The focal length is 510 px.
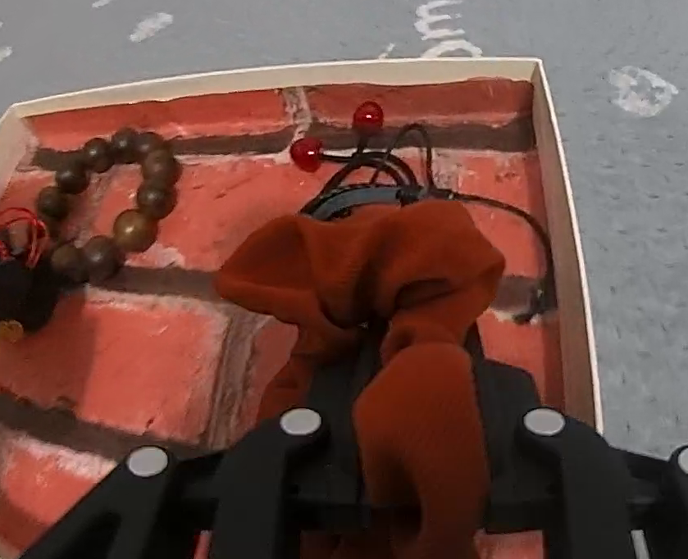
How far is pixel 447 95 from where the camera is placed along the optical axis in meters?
0.224

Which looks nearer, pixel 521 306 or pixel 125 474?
pixel 125 474

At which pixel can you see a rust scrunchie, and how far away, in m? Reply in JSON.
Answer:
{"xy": [369, 264], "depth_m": 0.107}

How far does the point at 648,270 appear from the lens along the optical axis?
0.173 m

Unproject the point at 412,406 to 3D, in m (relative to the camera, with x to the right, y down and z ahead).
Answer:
(0.010, 0.020, 0.079)

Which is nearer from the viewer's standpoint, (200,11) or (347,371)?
(347,371)

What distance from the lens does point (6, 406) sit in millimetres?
198

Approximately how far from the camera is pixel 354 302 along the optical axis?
0.347 ft

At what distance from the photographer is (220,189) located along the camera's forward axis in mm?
238

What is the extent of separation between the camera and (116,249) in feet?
0.718

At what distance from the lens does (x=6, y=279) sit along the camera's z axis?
6.11 inches

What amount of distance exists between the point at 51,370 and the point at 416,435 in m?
0.196

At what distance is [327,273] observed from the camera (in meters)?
0.107

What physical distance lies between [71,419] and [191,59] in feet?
0.790

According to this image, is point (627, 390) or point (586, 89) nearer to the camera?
point (627, 390)

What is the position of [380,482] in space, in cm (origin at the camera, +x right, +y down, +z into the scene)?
(0.5, 3.1, 7.4)

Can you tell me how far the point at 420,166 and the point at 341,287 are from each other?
0.435 ft

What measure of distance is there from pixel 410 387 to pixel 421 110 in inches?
7.21
